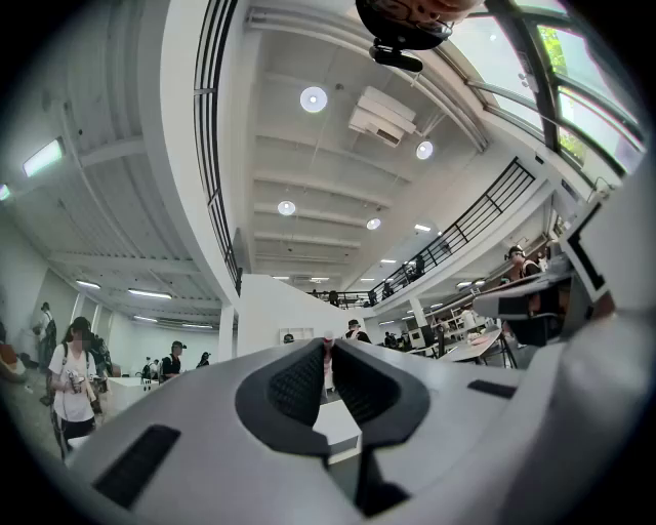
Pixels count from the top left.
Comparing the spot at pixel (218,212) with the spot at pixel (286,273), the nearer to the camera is the spot at pixel (218,212).
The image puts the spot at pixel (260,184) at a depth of 17.4ft.
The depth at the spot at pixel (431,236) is 26.8ft.
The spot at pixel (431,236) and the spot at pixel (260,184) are 30.4ft apart.
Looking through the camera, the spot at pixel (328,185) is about 18.8ft away.
